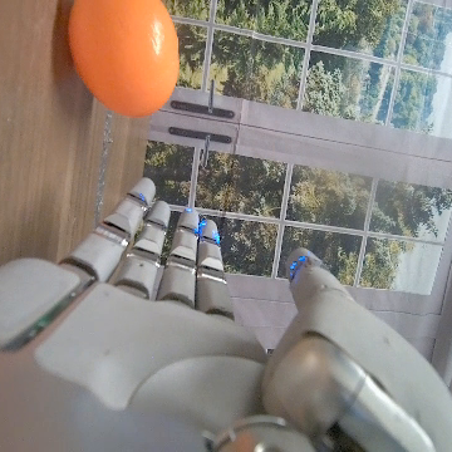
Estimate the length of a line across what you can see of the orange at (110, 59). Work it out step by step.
Physical size ~ 7.0 cm
Edge pixels: (73, 59), (178, 59)
Apparent size = 178 - 73 = 105 px
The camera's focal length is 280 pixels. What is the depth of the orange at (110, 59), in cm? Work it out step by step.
Distance from the camera = focal length * physical size / apparent size = 280 * 7.0 / 105 = 18.7 cm
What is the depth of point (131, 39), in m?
0.18
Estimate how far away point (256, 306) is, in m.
0.64
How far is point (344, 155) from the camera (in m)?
0.62
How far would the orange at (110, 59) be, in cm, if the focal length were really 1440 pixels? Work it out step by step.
Distance from the camera = focal length * physical size / apparent size = 1440 * 7.0 / 105 = 96.0 cm
